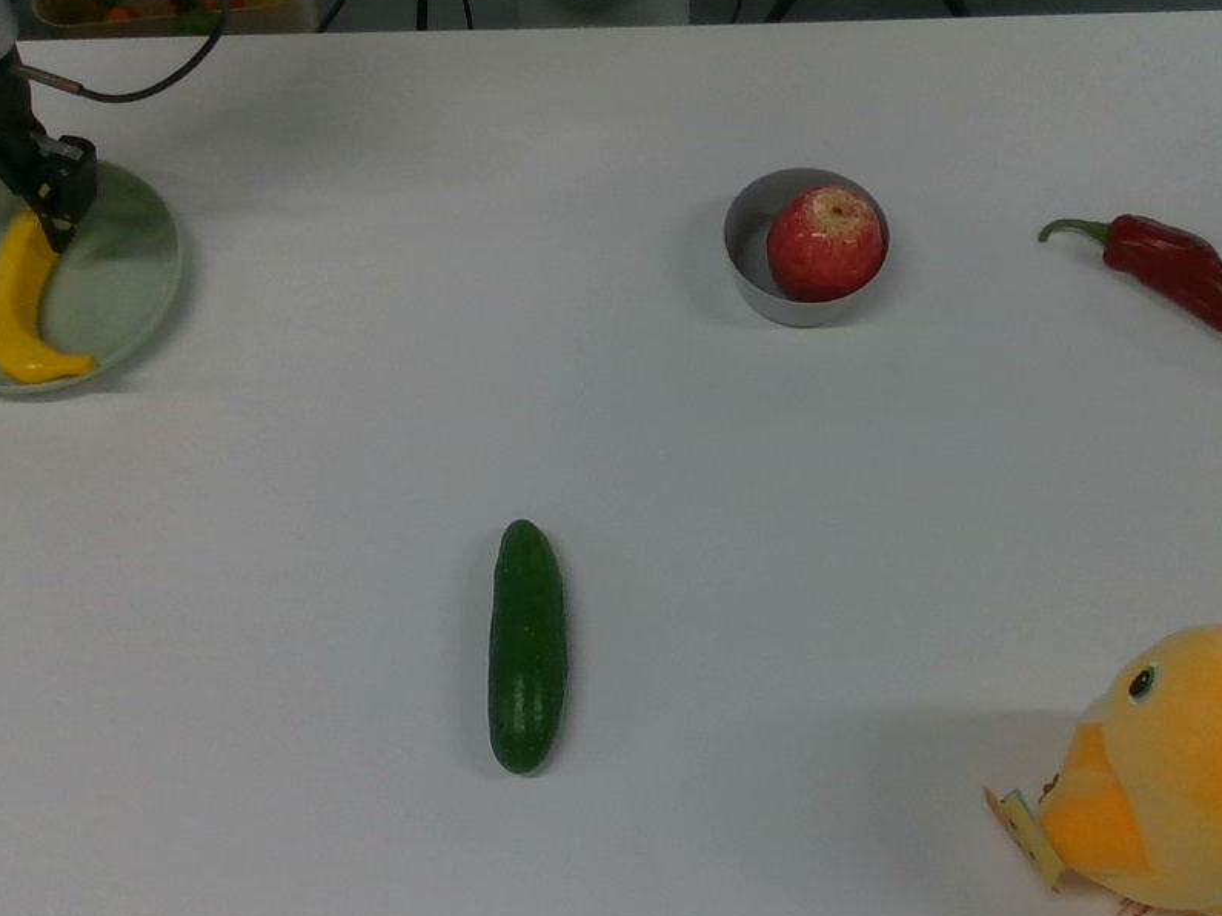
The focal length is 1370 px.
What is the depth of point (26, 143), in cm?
85.7
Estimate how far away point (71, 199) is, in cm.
89.1
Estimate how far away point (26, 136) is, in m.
0.855
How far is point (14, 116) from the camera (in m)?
0.837
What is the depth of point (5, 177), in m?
0.881
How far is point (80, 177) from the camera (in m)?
0.880
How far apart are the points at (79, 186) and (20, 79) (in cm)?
7.4
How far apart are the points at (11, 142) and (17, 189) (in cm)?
4.1
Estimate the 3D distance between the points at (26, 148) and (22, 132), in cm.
1.2
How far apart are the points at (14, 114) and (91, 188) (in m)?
0.079
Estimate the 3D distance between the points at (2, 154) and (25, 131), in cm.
2.8
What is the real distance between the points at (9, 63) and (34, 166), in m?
0.097
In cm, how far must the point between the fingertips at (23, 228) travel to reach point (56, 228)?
4.0
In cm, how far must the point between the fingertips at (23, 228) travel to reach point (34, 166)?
7.0
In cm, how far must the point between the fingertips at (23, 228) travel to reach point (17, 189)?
7.5
